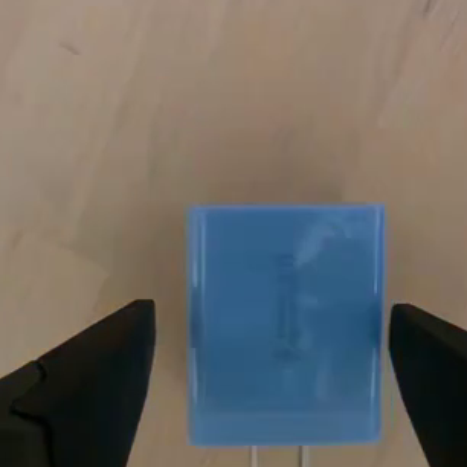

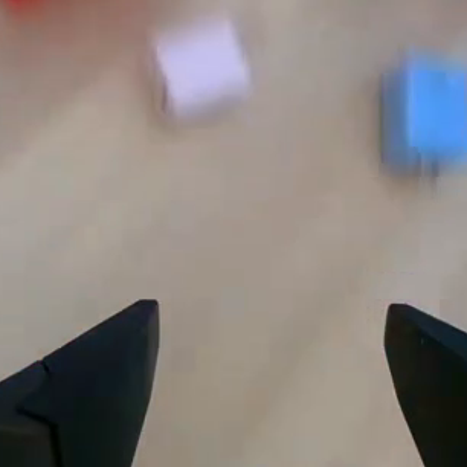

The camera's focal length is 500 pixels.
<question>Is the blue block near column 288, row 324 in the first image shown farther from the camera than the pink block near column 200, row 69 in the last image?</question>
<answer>no</answer>
